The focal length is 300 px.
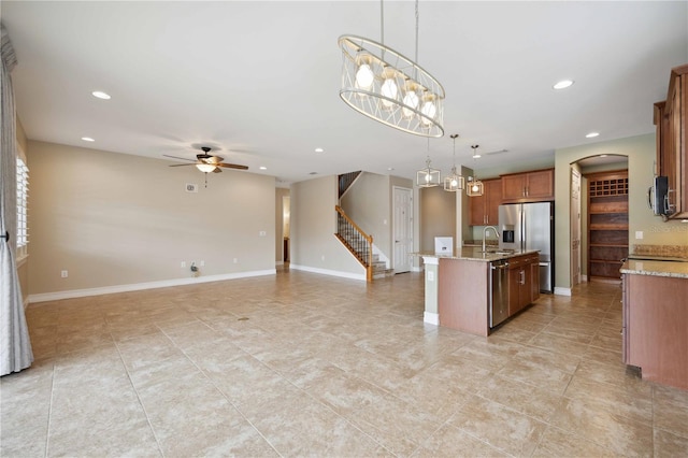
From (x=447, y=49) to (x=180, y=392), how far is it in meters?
3.58

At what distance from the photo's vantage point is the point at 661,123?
10.5ft

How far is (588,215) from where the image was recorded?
288 inches

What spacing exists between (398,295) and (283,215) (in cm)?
652

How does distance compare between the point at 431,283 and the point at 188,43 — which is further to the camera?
the point at 431,283

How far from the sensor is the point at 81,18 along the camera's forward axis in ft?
7.22

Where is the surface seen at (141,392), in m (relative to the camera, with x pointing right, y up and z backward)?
(-1.61, -1.30, -2.37)

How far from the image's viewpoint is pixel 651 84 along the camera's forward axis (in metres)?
3.12

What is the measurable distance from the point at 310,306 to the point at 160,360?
2392mm

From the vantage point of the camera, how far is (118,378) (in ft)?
8.52

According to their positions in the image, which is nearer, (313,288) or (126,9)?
(126,9)

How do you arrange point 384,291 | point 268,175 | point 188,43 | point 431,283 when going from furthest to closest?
point 268,175
point 384,291
point 431,283
point 188,43

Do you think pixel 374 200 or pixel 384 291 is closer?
pixel 384 291

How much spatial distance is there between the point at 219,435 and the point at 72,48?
3.30 metres

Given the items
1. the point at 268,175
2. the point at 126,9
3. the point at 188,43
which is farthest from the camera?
the point at 268,175

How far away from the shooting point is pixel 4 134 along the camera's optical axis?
2.67 metres

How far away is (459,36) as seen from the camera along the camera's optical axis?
2.35 m

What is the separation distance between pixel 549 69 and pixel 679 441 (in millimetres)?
3001

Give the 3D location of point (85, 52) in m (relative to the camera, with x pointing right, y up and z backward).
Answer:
(-2.25, 1.54, -2.59)

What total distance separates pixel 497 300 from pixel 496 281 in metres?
0.25

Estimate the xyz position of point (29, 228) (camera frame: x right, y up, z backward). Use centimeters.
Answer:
(-544, 1, -515)

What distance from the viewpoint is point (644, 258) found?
4020mm

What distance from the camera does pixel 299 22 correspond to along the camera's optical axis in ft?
7.22
